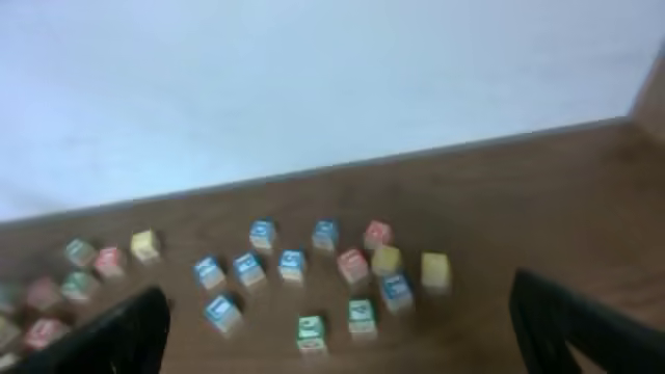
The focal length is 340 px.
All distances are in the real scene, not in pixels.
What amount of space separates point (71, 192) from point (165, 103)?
282mm

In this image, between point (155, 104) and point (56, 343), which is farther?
point (155, 104)

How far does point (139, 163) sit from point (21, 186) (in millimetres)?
221

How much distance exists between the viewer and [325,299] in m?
0.451

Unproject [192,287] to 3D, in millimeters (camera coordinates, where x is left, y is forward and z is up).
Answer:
(199, 489, -148)

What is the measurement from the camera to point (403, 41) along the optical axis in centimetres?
49.1

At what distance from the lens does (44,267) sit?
54.9 centimetres

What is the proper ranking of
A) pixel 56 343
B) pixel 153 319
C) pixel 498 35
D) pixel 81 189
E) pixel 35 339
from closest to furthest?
pixel 56 343, pixel 153 319, pixel 35 339, pixel 498 35, pixel 81 189

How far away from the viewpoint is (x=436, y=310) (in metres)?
0.424

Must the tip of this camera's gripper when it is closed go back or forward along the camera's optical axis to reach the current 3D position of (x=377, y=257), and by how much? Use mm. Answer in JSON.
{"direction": "forward", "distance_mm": 359}

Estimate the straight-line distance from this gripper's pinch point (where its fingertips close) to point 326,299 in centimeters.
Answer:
37.5

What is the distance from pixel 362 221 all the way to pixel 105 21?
0.448 m

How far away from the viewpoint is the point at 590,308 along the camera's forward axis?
0.226ft

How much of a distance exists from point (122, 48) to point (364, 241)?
0.435 meters

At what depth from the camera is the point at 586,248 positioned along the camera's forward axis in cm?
46.0

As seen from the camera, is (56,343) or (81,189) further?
(81,189)

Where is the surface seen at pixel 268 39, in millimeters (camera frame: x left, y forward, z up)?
(84, 468, 203)

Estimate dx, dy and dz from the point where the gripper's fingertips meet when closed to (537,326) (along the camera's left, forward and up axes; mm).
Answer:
(-52, -12, 0)

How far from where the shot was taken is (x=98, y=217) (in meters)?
0.616

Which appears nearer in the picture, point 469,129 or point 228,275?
point 228,275

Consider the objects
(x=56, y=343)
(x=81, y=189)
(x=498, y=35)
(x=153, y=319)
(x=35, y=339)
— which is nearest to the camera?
(x=56, y=343)

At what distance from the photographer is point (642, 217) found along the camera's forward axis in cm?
48.7

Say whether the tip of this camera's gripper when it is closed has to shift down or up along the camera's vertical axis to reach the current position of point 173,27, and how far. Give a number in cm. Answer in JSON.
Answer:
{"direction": "up", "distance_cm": 24.4}

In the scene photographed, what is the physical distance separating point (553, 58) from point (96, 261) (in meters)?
0.810

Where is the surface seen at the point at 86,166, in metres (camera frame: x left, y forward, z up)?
(0.421, 0.580, 0.033)

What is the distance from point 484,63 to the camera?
53.1 centimetres

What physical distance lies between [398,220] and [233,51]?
350mm
